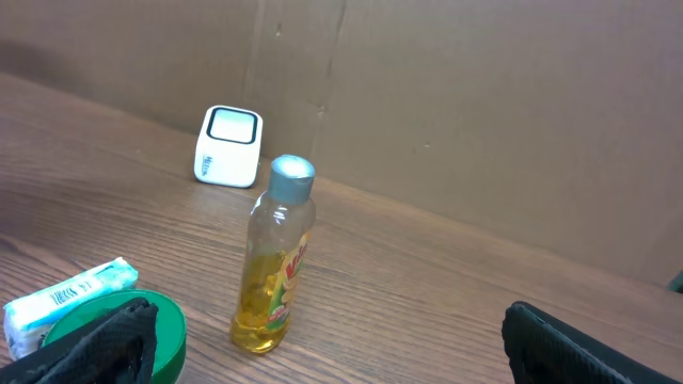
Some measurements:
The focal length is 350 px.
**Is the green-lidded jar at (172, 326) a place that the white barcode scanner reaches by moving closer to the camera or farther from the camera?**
closer

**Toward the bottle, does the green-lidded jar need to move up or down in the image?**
up

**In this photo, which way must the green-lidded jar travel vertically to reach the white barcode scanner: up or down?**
up

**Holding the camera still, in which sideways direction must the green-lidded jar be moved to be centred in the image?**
right

